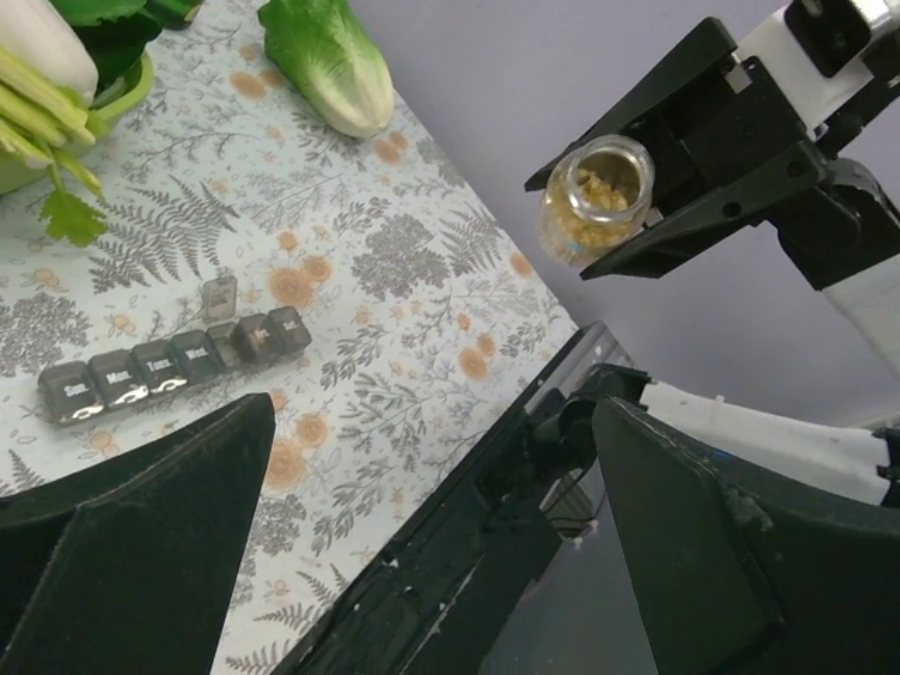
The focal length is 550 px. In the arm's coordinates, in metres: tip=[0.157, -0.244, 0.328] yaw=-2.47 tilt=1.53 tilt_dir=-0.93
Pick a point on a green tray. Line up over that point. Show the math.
Green tray: pixel (138, 78)
Spot straight below the gripper: (148, 599)
Offset right in the picture ≈ -0.138 m
Offset up in the picture ≈ 0.352 m
Picture right, in the arm's axes = (cos(yaw), sin(yaw)) = (cos(-2.47), sin(-2.47)) = (-0.783, -0.622)
Picture up, in the arm's axes = (-sin(yaw), cos(yaw)) = (0.622, -0.783)
Move = offset right · picture right + offset up · picture up = -0.138 · (-0.783, -0.622) + 0.352 · (0.622, -0.783) = (0.327, -0.190) m
Goal = tip + move = (0.157, -0.244) + (0.327, -0.190) = (0.484, -0.434) m
Length of the move = √(0.327² + (-0.190)²) = 0.378 m
Already lined up (within 0.02 m)? 0.378 ≥ 0.02, so no
